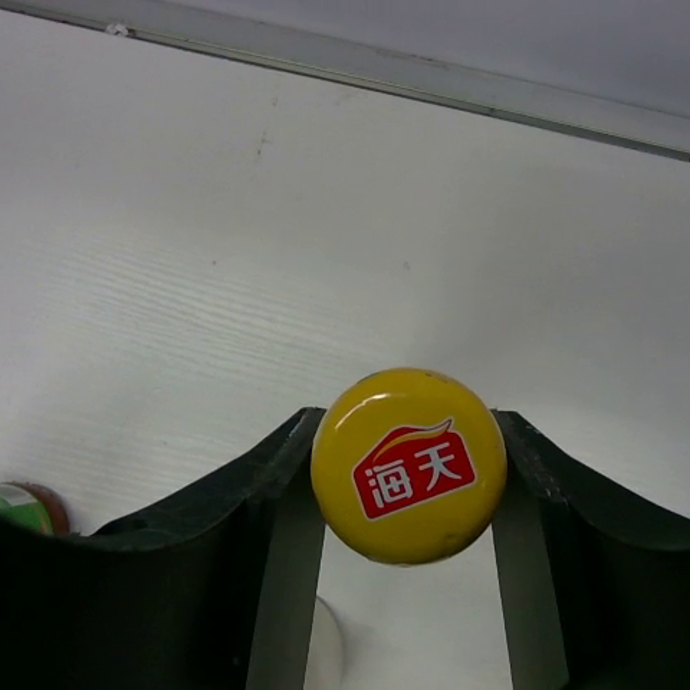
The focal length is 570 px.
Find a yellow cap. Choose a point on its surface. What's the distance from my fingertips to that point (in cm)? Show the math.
Where the fingertips would meet: pixel (407, 422), depth ≈ 14.9 cm
Yellow cap: pixel (407, 463), depth ≈ 9.8 cm
Forward = object depth − fingertip depth = 9.8 − 14.9 = -5.1 cm
Right of the fingertips ≈ 0.0 cm
Down from the fingertips ≈ 0.0 cm
Straight-line distance = √(forward² + right² + down²) = √((-5.1)² + 0.0² + 0.0²) = 5.1 cm
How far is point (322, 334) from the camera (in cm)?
28.6
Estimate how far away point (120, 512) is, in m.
0.272
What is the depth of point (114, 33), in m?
0.314
